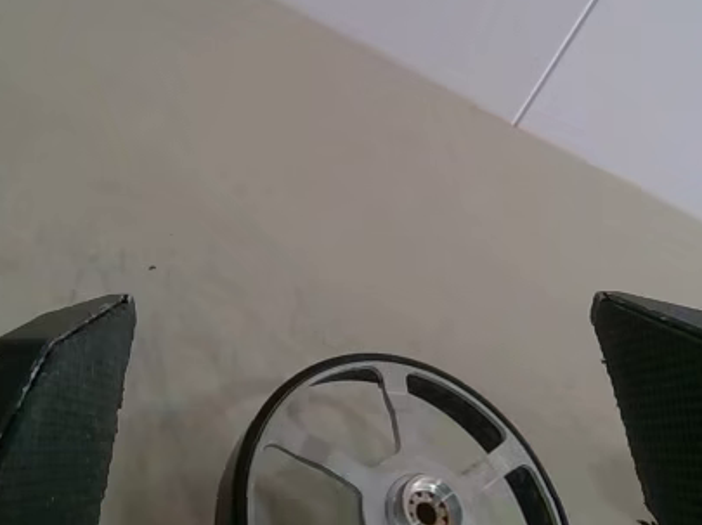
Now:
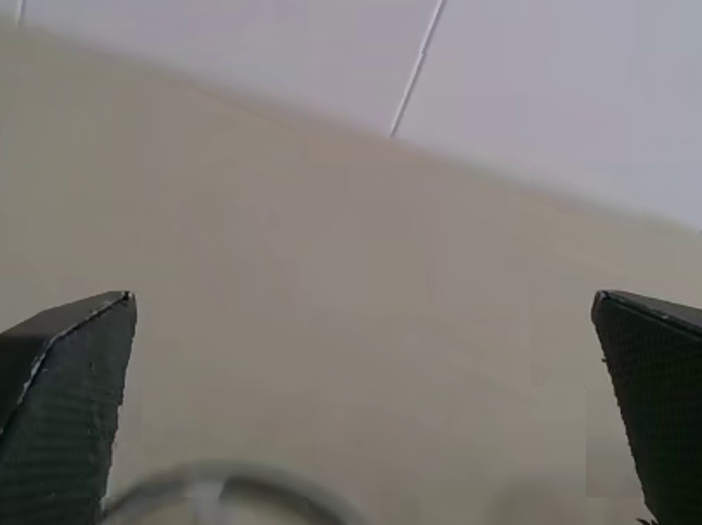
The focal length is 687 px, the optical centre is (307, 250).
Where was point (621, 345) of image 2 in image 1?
on the gripper
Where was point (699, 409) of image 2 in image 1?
on the gripper
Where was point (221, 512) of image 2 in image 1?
[408, 389]
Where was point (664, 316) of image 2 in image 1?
on the gripper
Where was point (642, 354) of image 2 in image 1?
on the gripper
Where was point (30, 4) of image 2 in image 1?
out of view
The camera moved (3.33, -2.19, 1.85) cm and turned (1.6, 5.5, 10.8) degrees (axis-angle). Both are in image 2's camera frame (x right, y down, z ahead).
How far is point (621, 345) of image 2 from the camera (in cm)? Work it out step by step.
Same point in image 1: it moves with the camera, so can't triangulate
Estimated depth ≈ 9.5 cm
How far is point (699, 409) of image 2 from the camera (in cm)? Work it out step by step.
Same point in image 1: it moves with the camera, so can't triangulate
Estimated depth ≈ 7.6 cm
